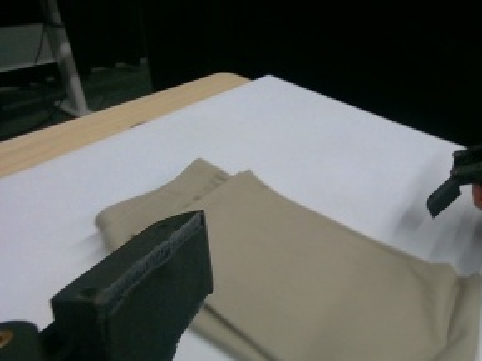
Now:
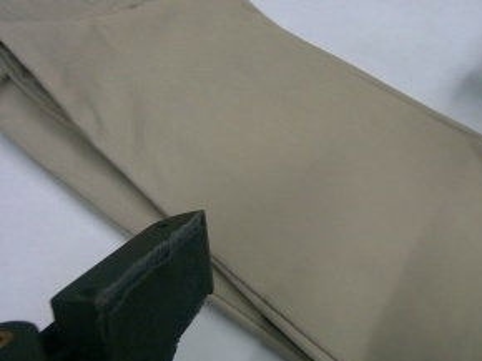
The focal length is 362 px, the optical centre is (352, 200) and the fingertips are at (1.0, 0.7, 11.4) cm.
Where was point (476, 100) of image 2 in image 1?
[409, 232]
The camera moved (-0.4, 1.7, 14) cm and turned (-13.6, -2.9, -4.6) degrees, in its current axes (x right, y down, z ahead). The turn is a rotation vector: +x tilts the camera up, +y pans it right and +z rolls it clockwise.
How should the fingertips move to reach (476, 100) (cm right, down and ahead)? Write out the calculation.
In image 1: (409, 232)
Lens distortion: small
Without the rotation = (409, 232) rotated by (13.6, 2.9, 4.6) degrees = (429, 151)
Parallax in y = 151 - 100 = 51 px
Pixels from centre = 151 - 200 = -49 px
Depth = (focal length × move down - pixels from centre × move ahead) / parallax = (362 × 1.7 - (-49) × 14) / 51 = (615.4 - (-686)) / 51 = 1301.4 / 51 = 25.5 cm
Right of the camera = (x - centre x) × depth / focal length = (476 - 352) × 25.5 / 362 = 8.7 cm
Down from the camera = (y - centre y) × depth / focal length = (100 - 200) × 25.5 / 362 = -7.0 cm
Offset = (right, down, depth) - fingertips = (8.7, -7.0, 25.5) - (1.0, 0.7, 11.4) = (7.7, -7.7, 14.1) cm
Between the fingers? no
